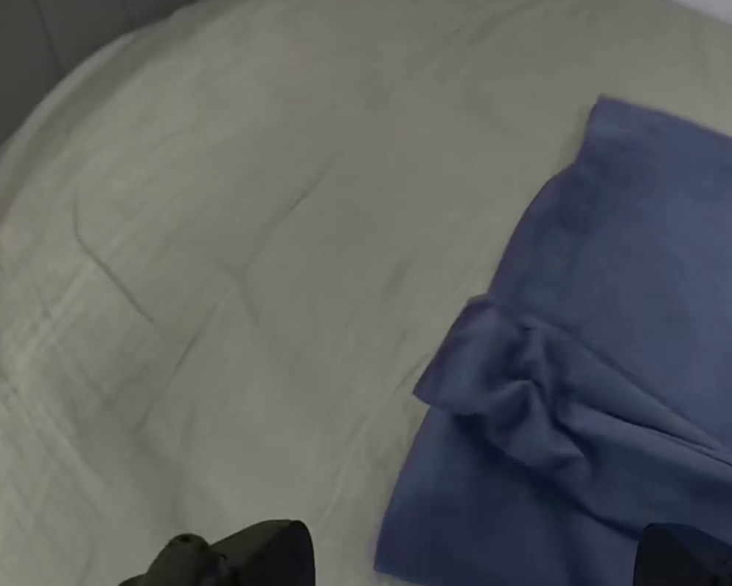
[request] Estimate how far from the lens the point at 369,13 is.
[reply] The point at 369,13 sits about 42cm away.
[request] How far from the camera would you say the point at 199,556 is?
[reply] Estimated at 7cm.
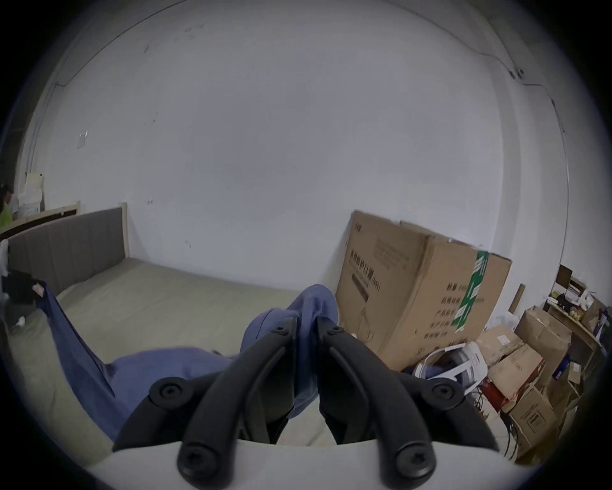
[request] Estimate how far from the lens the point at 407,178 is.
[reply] The point at 407,178 sits about 91cm away.
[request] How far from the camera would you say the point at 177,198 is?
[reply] Estimated at 88cm.
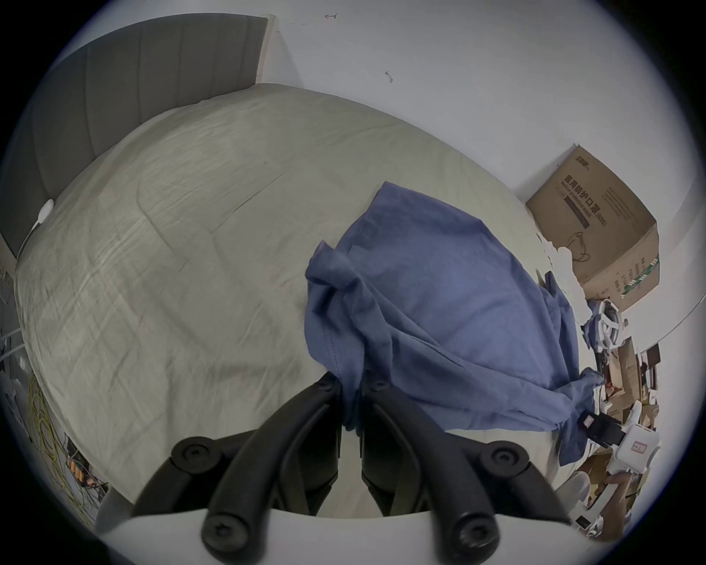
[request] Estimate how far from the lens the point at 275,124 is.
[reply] The point at 275,124 sits about 35cm away.
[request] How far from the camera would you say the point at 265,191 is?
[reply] Estimated at 23cm.
